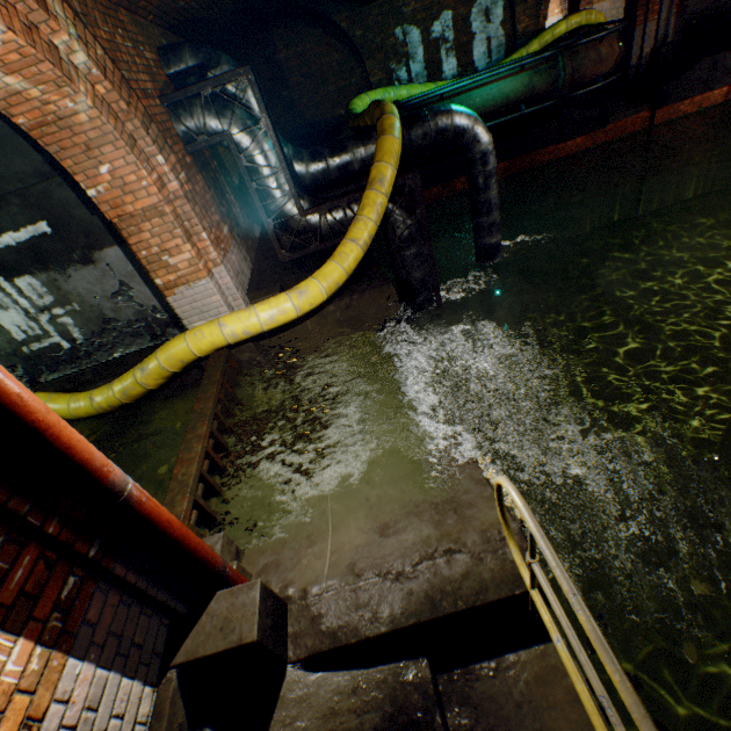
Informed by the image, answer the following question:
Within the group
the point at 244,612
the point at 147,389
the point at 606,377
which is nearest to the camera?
the point at 244,612

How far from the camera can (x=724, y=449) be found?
653 cm

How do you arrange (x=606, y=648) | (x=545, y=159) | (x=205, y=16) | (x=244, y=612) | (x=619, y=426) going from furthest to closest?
1. (x=545, y=159)
2. (x=619, y=426)
3. (x=205, y=16)
4. (x=244, y=612)
5. (x=606, y=648)

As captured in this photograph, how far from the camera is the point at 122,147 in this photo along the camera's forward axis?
387 cm

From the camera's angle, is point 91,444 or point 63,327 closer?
point 91,444

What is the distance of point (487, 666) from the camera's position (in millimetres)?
2312

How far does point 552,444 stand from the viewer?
29.3ft

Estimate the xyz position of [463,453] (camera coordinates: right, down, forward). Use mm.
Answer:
(947, 851, 3596)

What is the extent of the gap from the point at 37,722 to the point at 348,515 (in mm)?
2213

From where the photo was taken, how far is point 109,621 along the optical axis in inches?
76.5

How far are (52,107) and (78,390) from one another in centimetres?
439

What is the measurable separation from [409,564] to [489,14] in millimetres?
16204

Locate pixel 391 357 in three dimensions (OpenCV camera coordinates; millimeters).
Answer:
(367, -103, 5258)

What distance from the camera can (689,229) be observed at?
45.4ft

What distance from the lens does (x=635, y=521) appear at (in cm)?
716

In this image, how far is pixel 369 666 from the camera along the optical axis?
2370 mm

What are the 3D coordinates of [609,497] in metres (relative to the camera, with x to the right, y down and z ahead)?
(5.02, 2.71, 7.64)

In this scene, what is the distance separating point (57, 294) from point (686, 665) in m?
10.9

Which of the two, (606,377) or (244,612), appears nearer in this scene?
(244,612)

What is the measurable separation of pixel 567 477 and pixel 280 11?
1401 centimetres

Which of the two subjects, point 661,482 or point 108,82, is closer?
point 108,82

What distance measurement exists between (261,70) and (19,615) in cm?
1484

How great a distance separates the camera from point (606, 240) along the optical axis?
14.4 meters
